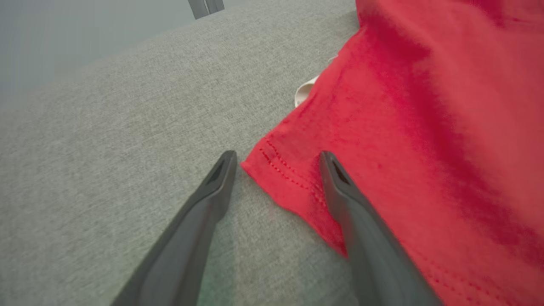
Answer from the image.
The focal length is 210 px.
**Question:** I need to know if point <319, 286> is closer than 1.6 in to the camera.
**Answer:** No

**Question:** point <292, 46> vs point <467, 171>, which is further away
**Answer:** Point <292, 46>

**Question:** Which of point <115, 287> or point <55, 194> is the shorter distance from the camera?
**Answer:** Point <115, 287>

